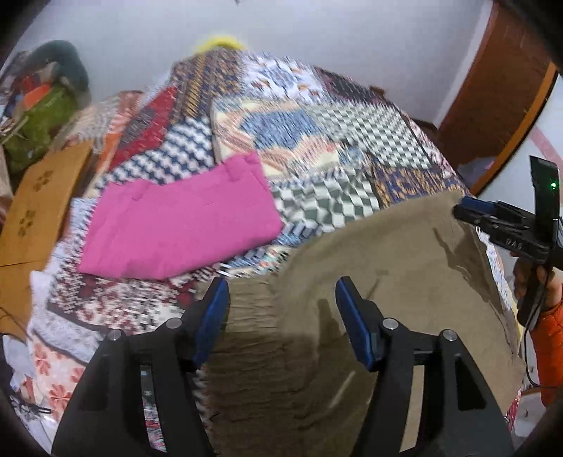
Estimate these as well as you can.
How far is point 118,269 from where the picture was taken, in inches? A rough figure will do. 7
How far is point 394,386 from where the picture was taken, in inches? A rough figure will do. 2
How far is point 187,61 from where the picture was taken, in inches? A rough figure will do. 16
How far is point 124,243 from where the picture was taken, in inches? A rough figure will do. 8
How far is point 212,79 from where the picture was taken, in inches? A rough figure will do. 15
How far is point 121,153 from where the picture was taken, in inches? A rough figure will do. 13
